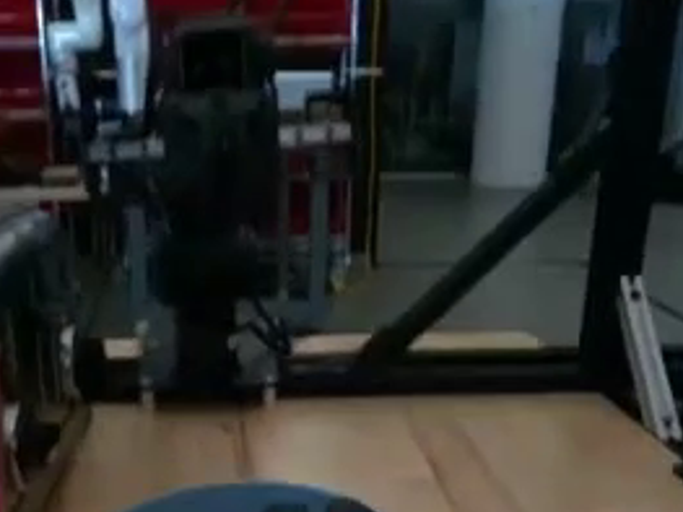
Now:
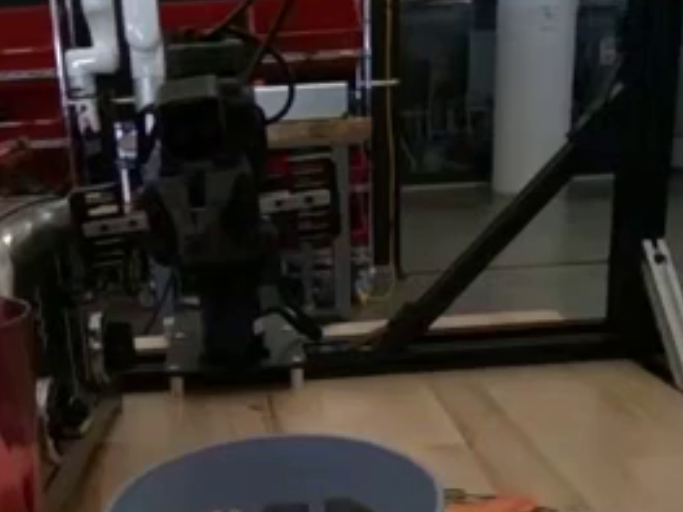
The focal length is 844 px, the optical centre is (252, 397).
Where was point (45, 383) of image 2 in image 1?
[13, 409]
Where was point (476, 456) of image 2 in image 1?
[445, 494]
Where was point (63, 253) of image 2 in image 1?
[38, 270]
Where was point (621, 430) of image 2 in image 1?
[589, 471]
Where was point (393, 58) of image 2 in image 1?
[380, 46]
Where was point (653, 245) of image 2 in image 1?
[630, 281]
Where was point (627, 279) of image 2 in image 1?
[602, 310]
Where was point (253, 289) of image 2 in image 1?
[229, 304]
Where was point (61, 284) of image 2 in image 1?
[34, 305]
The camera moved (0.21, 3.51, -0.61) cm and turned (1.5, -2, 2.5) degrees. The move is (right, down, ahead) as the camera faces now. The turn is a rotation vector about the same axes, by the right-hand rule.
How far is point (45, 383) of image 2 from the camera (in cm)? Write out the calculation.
In image 1: (13, 409)
Lens distortion: small
With the camera's turn undone = (13, 409) rotated by (-1.5, 2, -2.5) degrees = (46, 441)
Shift in y = 441 - 383 = 58 px
Pixels from centre = 441 - 397 = 44 px
Depth = (focal length * move down - pixels from centre * move ahead) / shift = (844 * 3.51 - 44 * (-0.61)) / 58 = (2962.44 - (-26.84)) / 58 = 2989.28 / 58 = 51.5 cm
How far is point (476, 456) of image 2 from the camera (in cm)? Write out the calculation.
In image 1: (445, 494)
Lens distortion: small
With the camera's turn undone = (445, 494) rotated by (-1.5, 2, -2.5) degrees = (482, 508)
Shift in y = 508 - 456 = 52 px
Pixels from centre = 508 - 397 = 111 px
Depth = (focal length * move down - pixels from centre * move ahead) / shift = (844 * 3.51 - 111 * (-0.61)) / 52 = (2962.44 - (-67.71)) / 52 = 3030.15 / 52 = 58.3 cm
